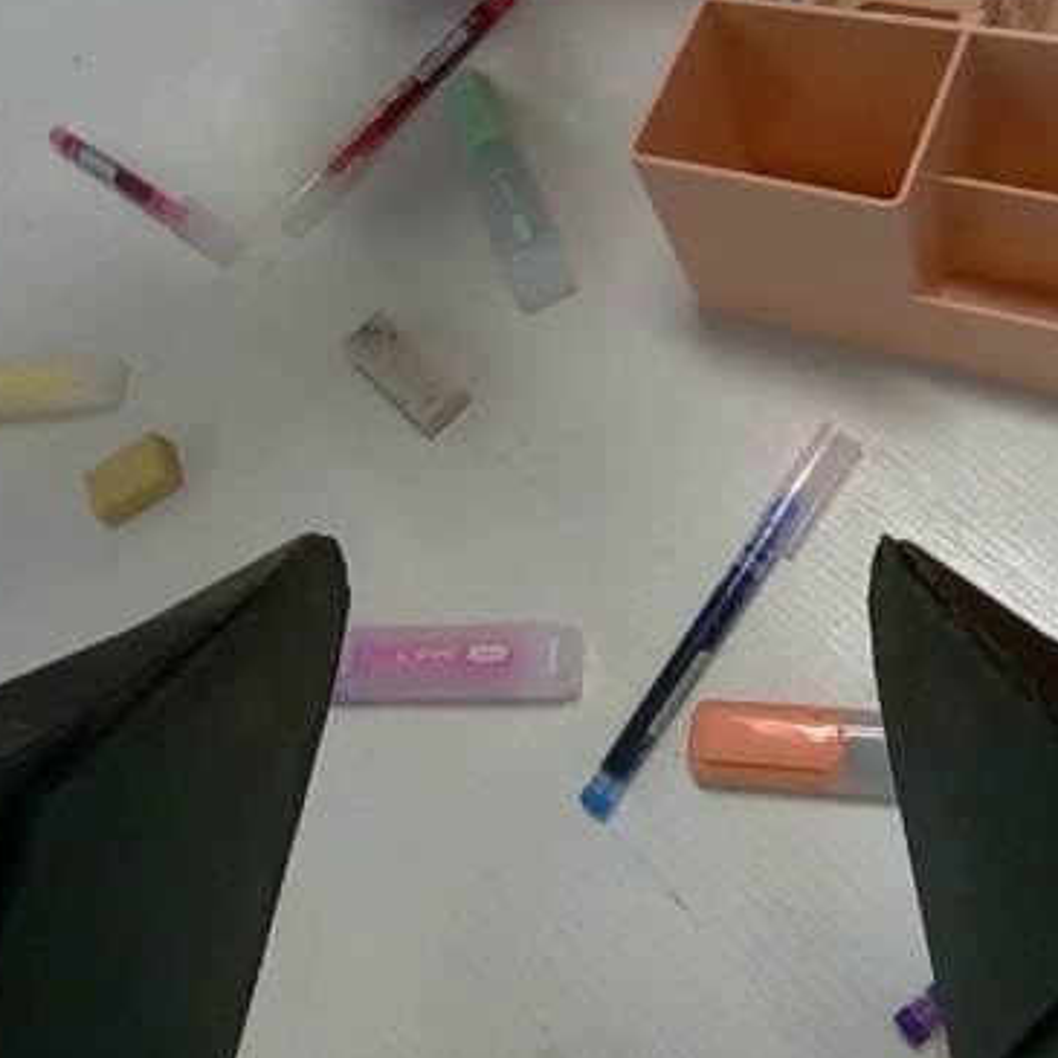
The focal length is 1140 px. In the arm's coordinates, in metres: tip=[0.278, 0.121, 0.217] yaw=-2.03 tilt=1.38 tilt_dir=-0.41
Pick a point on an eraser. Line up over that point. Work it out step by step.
Eraser: pixel (134, 479)
Where the gripper would land: (806, 819)
Gap right in the image ~ -0.246 m
Gap up in the image ~ 0.130 m
Image right, in the arm's axes = (cos(yaw), sin(yaw)) = (cos(-2.03), sin(-2.03)) = (-0.443, -0.896)
Image up, in the arm's axes = (-sin(yaw), cos(yaw)) = (0.896, -0.443)
Move = gap right * image right + gap up * image up = -0.246 * (-0.443, -0.896) + 0.130 * (0.896, -0.443) = (0.225, 0.163) m
Target = tip + move = (0.278, 0.121) + (0.225, 0.163) = (0.503, 0.284) m
Distance to move = sqrt(0.225**2 + 0.163**2) = 0.278 m
Lined up to begin with (within 0.02 m)? 0.278 >= 0.02, so no
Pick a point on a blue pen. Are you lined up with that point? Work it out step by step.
Blue pen: pixel (830, 459)
Where the gripper would land: (806, 819)
Gap right in the image ~ 0.015 m
Gap up in the image ~ 0.110 m
Image right, in the arm's axes = (cos(yaw), sin(yaw)) = (cos(-2.03), sin(-2.03)) = (-0.443, -0.896)
Image up, in the arm's axes = (-sin(yaw), cos(yaw)) = (0.896, -0.443)
Move = gap right * image right + gap up * image up = 0.015 * (-0.443, -0.896) + 0.110 * (0.896, -0.443) = (0.092, -0.062) m
Target = tip + move = (0.278, 0.121) + (0.092, -0.062) = (0.370, 0.059) m
Distance to move = sqrt(0.092**2 + (-0.062)**2) = 0.111 m
Lined up (within 0.02 m)? 0.111 >= 0.02, so no
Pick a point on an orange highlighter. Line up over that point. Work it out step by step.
Orange highlighter: pixel (798, 749)
Where the gripper would land: (806, 819)
Gap right in the image ~ 0.001 m
Gap up in the image ~ 0.016 m
Image right, in the arm's axes = (cos(yaw), sin(yaw)) = (cos(-2.03), sin(-2.03)) = (-0.443, -0.896)
Image up, in the arm's axes = (-sin(yaw), cos(yaw)) = (0.896, -0.443)
Move = gap right * image right + gap up * image up = 0.001 * (-0.443, -0.896) + 0.016 * (0.896, -0.443) = (0.014, -0.008) m
Target = tip + move = (0.278, 0.121) + (0.014, -0.008) = (0.292, 0.113) m
Distance to move = sqrt(0.014**2 + (-0.008)**2) = 0.016 m
Lined up to begin with (within 0.02 m)? 0.016 < 0.02, so yes
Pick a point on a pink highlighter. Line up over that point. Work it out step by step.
Pink highlighter: pixel (392, 662)
Where the gripper would land: (806, 819)
Gap right in the image ~ -0.129 m
Gap up in the image ~ 0.051 m
Image right, in the arm's axes = (cos(yaw), sin(yaw)) = (cos(-2.03), sin(-2.03)) = (-0.443, -0.896)
Image up, in the arm's axes = (-sin(yaw), cos(yaw)) = (0.896, -0.443)
Move = gap right * image right + gap up * image up = -0.129 * (-0.443, -0.896) + 0.051 * (0.896, -0.443) = (0.103, 0.093) m
Target = tip + move = (0.278, 0.121) + (0.103, 0.093) = (0.381, 0.214) m
Distance to move = sqrt(0.103**2 + 0.093**2) = 0.139 m
Lined up to begin with (within 0.02 m)? 0.139 >= 0.02, so no
